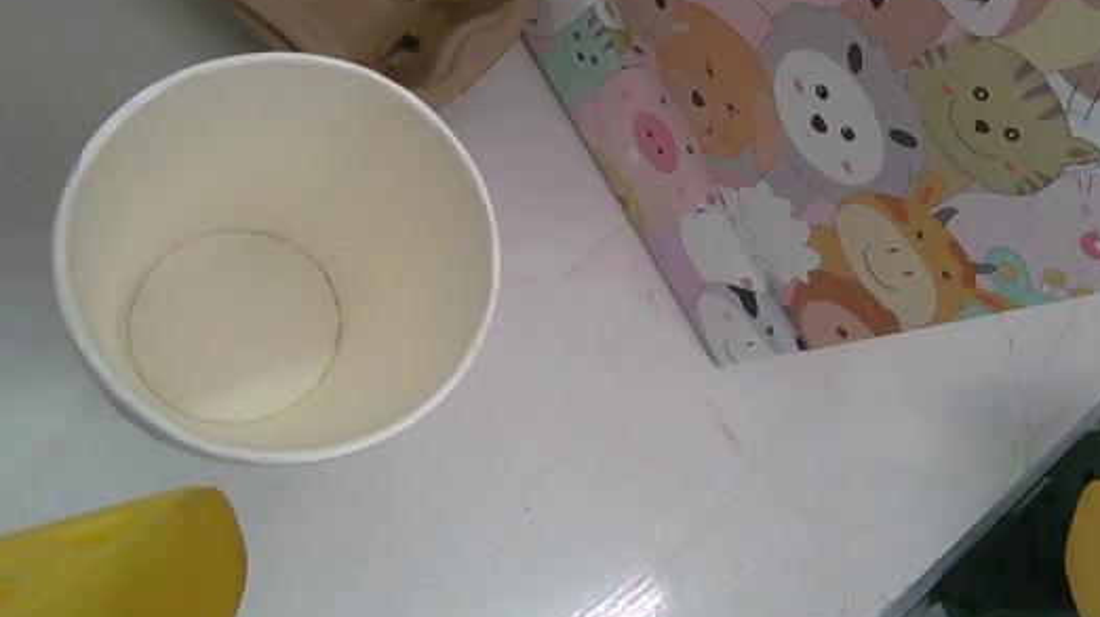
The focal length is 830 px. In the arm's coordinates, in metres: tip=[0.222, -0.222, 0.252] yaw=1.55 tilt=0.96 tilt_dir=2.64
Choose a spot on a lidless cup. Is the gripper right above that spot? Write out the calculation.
Lidless cup: at (283, 253)
Where the gripper would land: (270, 535)
Gap right in the picture ≈ -0.016 m
Gap up in the picture ≈ 0.086 m
Picture right, in the arm's axes = (cos(yaw), sin(yaw)) = (cos(1.55), sin(1.55)) = (0.021, 1.000)
Picture up, in the arm's axes = (-sin(yaw), cos(yaw)) = (-1.000, 0.021)
Move = gap right × picture right + gap up × picture up = -0.016 × (0.021, 1.000) + 0.086 × (-1.000, 0.021) = (-0.086, -0.014) m
New position = tip + move = (0.222, -0.222) + (-0.086, -0.014) = (0.136, -0.236) m
Length of the move = √((-0.086)² + (-0.014)²) = 0.087 m
Lined up (within 0.02 m)? 0.087 ≥ 0.02, so no
